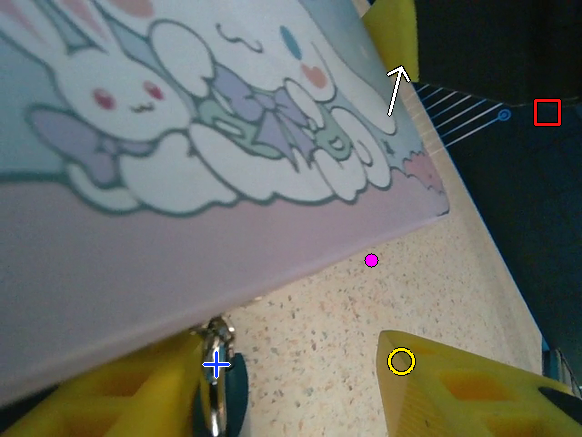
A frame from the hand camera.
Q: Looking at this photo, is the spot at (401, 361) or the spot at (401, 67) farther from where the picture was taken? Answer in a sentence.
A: I'd go with the spot at (401, 67).
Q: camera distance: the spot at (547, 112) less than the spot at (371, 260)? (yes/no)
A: no
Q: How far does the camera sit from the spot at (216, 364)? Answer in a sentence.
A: I'd estimate 8.1 centimeters.
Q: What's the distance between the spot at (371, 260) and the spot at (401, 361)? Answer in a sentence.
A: The distance is about 15.2 centimeters.
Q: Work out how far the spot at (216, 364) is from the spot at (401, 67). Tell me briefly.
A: Straight line: 10.9 centimeters.
